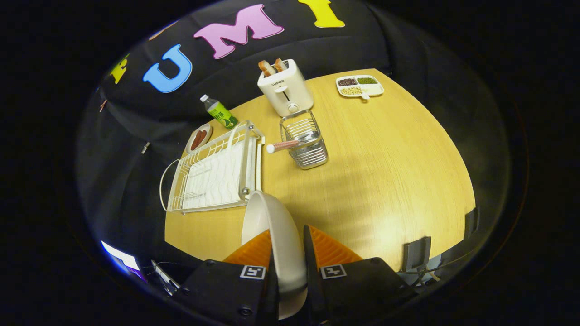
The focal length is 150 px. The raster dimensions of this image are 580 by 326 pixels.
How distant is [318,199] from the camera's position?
293mm

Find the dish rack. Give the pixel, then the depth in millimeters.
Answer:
(215,174), 456 millimeters

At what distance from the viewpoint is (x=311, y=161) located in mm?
313

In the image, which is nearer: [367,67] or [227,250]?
[227,250]

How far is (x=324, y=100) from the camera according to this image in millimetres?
432

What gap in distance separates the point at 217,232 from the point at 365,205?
0.39 metres

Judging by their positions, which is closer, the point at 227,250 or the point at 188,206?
the point at 227,250

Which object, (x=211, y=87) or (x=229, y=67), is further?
(x=211, y=87)

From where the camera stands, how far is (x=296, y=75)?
0.32 metres

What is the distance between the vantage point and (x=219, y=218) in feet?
1.21

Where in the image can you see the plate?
[276,235]

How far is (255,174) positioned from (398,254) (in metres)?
0.38

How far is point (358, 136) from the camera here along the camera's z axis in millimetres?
325

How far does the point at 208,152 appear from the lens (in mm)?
549

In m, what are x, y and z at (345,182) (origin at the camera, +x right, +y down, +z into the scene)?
(0.104, 0.031, 0.285)

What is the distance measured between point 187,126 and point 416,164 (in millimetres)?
1156

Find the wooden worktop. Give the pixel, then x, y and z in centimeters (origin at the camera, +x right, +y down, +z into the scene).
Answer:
(385,172), at (18.1, 0.7, 25.5)

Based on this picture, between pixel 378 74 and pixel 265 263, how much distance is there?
0.71 m

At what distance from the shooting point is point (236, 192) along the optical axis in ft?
1.27

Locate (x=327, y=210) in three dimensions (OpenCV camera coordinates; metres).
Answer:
(0.065, 0.091, 0.272)
